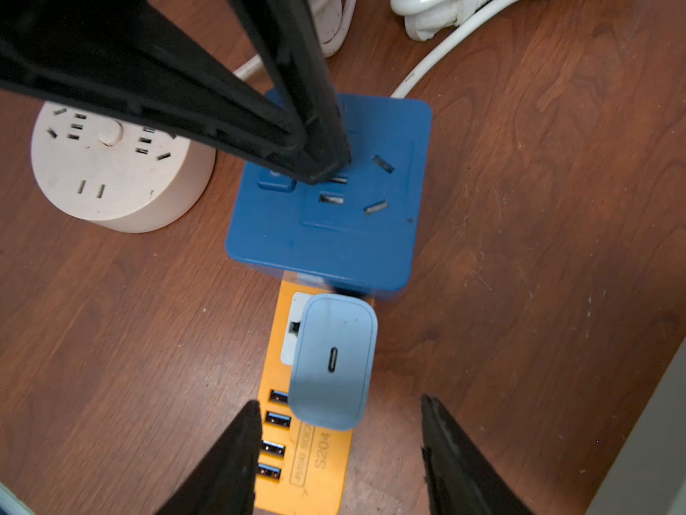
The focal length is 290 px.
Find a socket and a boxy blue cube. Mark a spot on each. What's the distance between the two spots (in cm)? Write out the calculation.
Socket: pixel (125, 176), depth: about 16.4 cm
Boxy blue cube: pixel (334, 231), depth: about 9.2 cm
Offset across the image: about 12.6 cm
Depth offset = 16.4 - 9.2 = 7.2 cm
Distance = sqrt(offset across the image^2 + depth offset^2) = sqrt(12.6^2 + 7.2^2) = 14.5 cm
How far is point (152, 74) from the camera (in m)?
0.066
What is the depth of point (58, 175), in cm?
16.5
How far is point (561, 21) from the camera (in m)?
0.197
